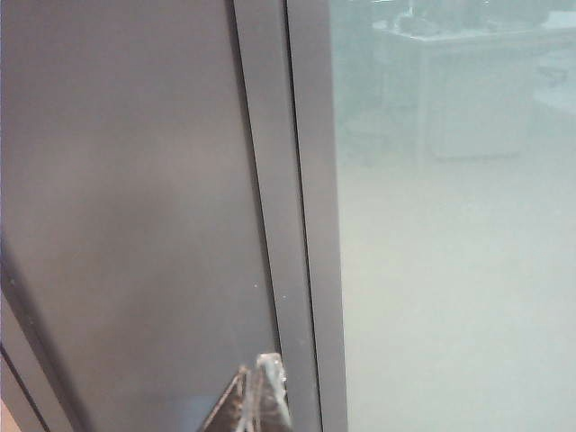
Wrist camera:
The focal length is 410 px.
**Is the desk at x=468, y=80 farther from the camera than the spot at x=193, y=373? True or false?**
false

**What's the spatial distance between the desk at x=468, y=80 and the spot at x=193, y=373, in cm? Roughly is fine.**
32

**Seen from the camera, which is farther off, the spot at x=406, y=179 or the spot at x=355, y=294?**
spot at x=355, y=294

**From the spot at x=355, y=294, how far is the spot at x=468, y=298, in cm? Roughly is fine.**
10

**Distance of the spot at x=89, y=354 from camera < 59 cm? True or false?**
true

